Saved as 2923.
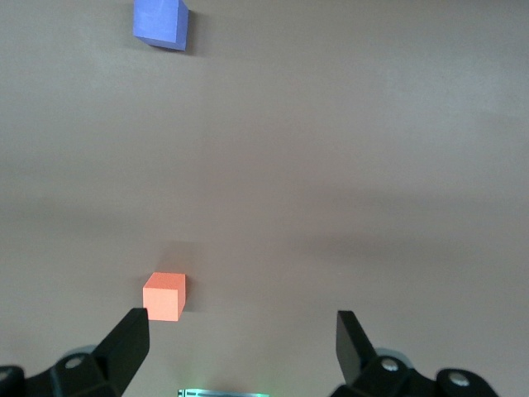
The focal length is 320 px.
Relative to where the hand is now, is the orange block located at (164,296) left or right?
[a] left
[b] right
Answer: a
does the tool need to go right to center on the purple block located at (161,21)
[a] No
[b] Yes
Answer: a
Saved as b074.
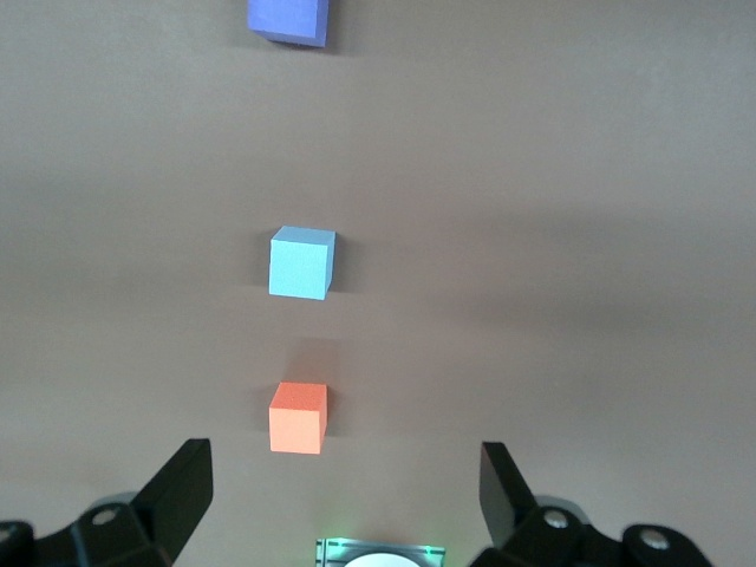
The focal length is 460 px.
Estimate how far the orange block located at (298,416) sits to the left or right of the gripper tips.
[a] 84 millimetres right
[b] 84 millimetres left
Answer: b
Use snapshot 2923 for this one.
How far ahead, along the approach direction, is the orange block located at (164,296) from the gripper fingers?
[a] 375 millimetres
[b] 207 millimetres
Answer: a
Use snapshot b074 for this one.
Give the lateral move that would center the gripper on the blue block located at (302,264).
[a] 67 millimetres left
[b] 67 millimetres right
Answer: a
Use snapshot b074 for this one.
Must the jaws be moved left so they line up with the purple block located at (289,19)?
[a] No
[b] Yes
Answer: b
